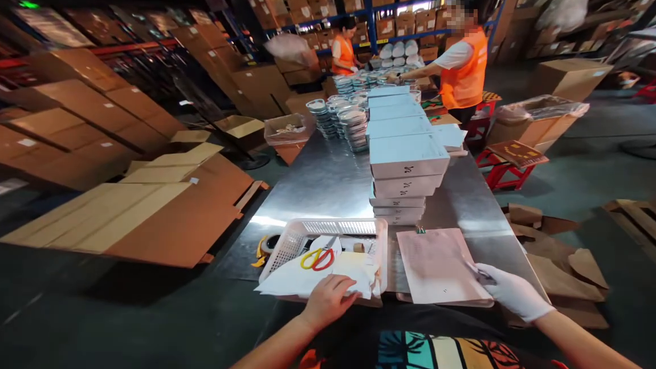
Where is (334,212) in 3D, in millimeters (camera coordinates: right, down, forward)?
(41, 186, 911)

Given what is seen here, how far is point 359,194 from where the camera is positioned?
0.984m

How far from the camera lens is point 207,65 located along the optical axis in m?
4.051

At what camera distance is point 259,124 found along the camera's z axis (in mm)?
2876

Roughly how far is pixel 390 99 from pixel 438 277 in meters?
0.867

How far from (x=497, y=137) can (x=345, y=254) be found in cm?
194.8

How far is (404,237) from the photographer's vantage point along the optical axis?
64.8cm

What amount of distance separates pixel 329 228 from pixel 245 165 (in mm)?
2925

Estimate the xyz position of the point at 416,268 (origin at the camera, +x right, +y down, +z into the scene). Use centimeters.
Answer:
(29.9, 38.3, 54.8)

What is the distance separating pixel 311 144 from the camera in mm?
1572

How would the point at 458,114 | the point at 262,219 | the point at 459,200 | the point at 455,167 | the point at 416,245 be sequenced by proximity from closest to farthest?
the point at 416,245 < the point at 459,200 < the point at 455,167 < the point at 262,219 < the point at 458,114

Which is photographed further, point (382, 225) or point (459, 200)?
point (459, 200)

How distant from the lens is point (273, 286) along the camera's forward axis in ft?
1.864

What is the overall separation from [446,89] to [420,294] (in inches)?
69.03

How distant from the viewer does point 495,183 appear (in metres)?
1.198

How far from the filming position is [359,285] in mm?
469

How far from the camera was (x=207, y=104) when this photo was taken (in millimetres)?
2180

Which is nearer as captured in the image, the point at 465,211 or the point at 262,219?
the point at 465,211

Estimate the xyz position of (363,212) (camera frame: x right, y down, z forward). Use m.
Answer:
(0.180, 0.188, 0.879)

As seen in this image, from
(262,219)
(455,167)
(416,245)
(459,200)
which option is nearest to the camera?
(416,245)

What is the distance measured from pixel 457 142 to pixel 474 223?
593mm

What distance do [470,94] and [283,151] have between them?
2.140m

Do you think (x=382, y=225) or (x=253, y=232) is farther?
(x=253, y=232)
